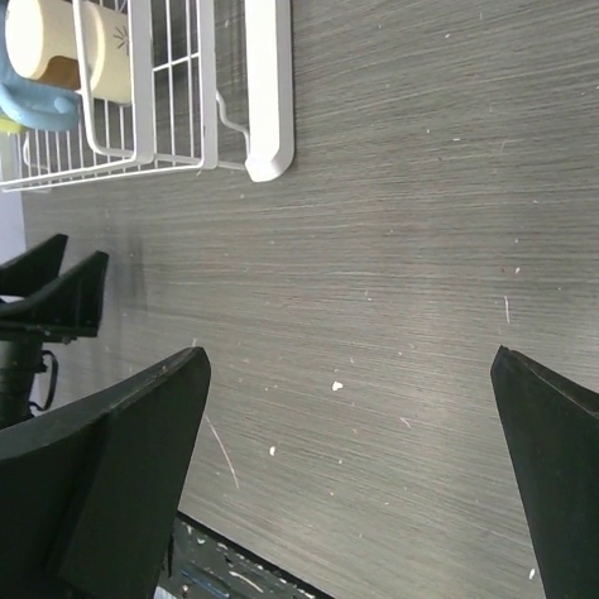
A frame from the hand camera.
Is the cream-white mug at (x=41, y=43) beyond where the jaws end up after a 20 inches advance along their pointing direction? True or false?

false

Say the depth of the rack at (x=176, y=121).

About 18.8 inches from the camera.

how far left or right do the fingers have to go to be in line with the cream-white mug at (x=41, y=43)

It comes to 8.9 inches to the left.

